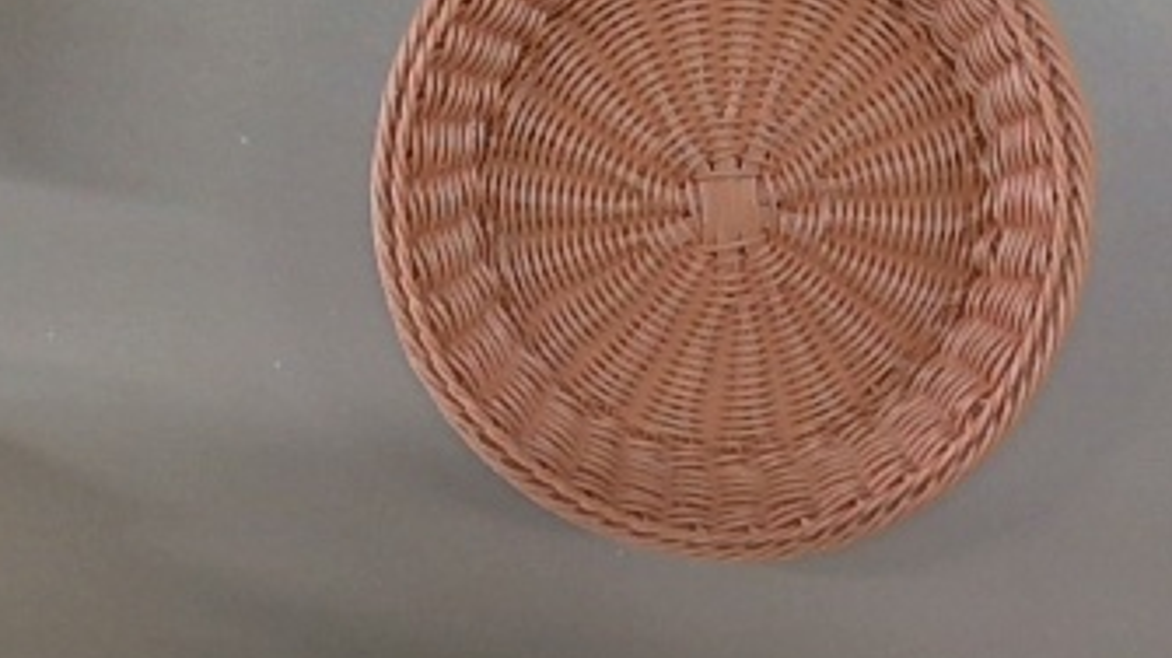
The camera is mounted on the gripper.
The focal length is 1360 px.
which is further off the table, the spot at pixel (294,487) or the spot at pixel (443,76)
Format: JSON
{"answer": "spot at pixel (443,76)"}
